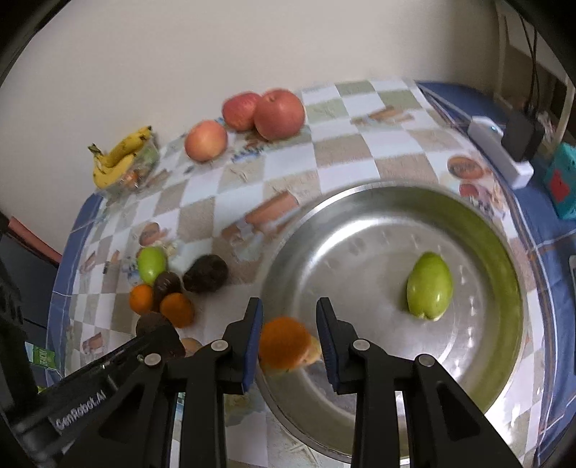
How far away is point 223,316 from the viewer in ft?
0.674

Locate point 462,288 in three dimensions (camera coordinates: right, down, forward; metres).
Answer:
(0.155, 0.036, 0.147)

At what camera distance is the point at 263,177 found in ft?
0.863

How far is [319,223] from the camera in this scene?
194mm

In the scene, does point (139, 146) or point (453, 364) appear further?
point (139, 146)

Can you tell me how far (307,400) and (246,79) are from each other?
19.57 inches

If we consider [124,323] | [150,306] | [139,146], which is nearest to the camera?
[150,306]

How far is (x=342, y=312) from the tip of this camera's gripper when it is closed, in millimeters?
67

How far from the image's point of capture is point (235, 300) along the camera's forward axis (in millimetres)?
209

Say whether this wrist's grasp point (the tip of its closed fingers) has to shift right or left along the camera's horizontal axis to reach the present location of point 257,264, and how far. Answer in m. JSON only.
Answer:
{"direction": "left", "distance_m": 0.030}

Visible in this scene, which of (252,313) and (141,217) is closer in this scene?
(252,313)

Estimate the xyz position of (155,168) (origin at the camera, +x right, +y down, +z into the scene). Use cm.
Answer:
(-29.3, -17.6, 40.8)

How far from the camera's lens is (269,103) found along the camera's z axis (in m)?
0.255

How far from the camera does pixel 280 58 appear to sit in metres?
0.299

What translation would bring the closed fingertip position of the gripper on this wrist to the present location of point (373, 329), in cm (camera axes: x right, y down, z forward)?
(7.0, 3.1, 3.2)

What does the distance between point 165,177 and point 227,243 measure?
24.3 centimetres

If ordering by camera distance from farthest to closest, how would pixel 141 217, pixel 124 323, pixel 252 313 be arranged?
pixel 141 217 → pixel 124 323 → pixel 252 313

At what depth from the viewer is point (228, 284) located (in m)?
0.220

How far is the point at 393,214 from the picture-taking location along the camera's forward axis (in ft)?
0.623

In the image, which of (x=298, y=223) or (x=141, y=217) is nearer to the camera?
(x=298, y=223)

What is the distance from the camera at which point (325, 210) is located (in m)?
0.191

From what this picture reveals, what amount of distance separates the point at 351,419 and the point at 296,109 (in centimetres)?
34.9

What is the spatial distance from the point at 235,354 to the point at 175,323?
0.150 m

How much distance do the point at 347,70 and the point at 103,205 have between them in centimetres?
67.3

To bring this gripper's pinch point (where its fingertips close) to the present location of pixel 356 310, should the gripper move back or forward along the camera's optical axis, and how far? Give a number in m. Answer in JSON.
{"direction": "forward", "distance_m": 0.043}

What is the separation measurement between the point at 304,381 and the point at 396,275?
117 millimetres

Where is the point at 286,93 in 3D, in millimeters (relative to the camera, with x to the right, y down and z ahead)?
(0, -212, 253)
